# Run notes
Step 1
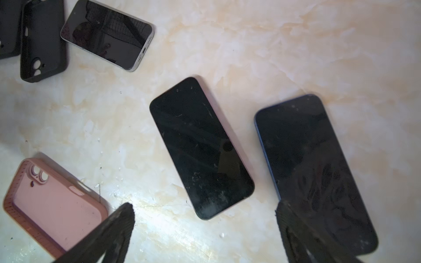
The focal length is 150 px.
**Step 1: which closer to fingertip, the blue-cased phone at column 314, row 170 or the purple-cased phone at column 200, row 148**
the purple-cased phone

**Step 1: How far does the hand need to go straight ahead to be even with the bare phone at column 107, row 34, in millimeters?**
194mm

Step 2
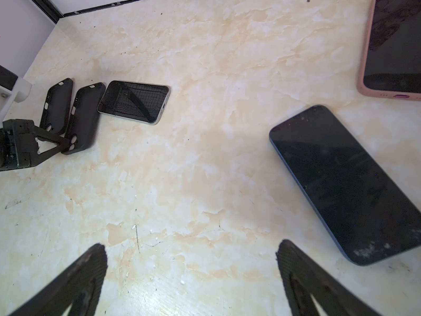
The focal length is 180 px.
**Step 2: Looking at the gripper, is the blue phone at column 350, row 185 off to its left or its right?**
right

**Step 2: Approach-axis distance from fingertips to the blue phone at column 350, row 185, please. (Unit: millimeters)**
77mm

